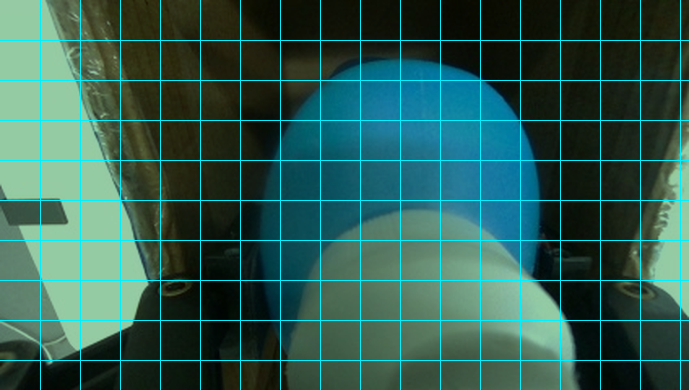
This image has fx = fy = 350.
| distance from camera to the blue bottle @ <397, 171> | 6.6 cm |
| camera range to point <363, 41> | 20.3 cm |
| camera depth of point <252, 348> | 7.5 cm |
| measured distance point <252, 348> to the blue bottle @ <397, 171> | 4.8 cm |
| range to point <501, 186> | 7.0 cm |
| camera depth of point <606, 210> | 6.4 cm |
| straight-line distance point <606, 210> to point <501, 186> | 1.9 cm |
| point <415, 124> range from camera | 6.7 cm |
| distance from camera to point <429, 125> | 6.8 cm |
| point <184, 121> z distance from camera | 6.9 cm |
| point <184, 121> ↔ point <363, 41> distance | 15.9 cm |
